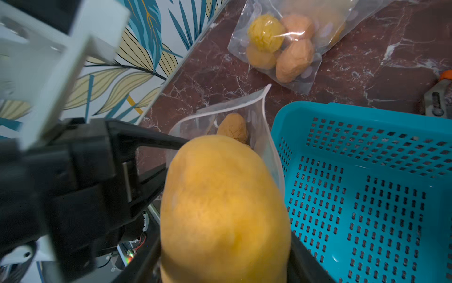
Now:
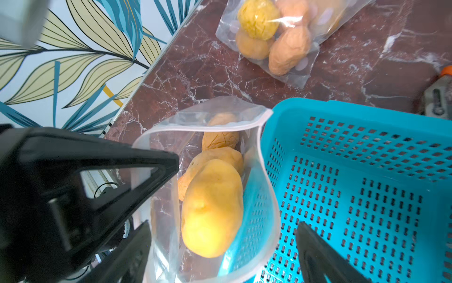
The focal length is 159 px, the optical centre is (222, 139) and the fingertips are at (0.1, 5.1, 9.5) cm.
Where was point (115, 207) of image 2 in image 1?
[155, 180]
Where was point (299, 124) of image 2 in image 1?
[304, 125]
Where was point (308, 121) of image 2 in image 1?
[311, 122]
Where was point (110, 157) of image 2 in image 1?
[157, 139]
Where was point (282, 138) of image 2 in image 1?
[289, 138]
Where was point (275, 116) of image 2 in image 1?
[281, 117]
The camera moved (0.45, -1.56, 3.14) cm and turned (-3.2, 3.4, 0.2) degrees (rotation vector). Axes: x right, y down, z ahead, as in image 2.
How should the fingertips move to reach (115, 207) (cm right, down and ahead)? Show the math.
Same point in image 1: (155, 180)
Lens distortion: small
Corrected for the turn = (155, 180) rotated by (3.2, -3.4, -0.2) degrees = (145, 172)
Disparity in y = 172 - 207 = -35 px
Pixels from centre = 172 - 139 = 33 px
Depth = (focal length · move down - pixels from centre · move ahead) / disparity = (159 · (-1.56) - 33 · 3.14) / (-35) = (-248.04 - 103.62) / (-35) = -351.66 / (-35) = 10.0 cm
Right of the camera ≈ -6.7 cm
Down from the camera ≈ 4.0 cm
From the fingertips = (right, down, depth) - fingertips = (-6.7, 4.0, 10.0) - (0.1, 5.1, 9.5) = (-6.8, -1.1, 0.5) cm
Between the fingers? no
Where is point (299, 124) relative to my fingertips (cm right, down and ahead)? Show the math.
Same point in image 1: (304, 125)
Lens distortion: small
Corrected for the turn = (304, 125) rotated by (3.2, -3.4, -0.2) degrees = (293, 116)
Disparity in y = 116 - 124 = -8 px, too small to triangulate
Depth ≈ 22.8 cm
Right of the camera ≈ 11.2 cm
Down from the camera ≈ -2.0 cm
From the fingertips = (right, down, depth) - fingertips = (11.2, -2.0, 22.8) - (0.1, 5.1, 9.5) = (11.1, -7.1, 13.3) cm
Between the fingers? no
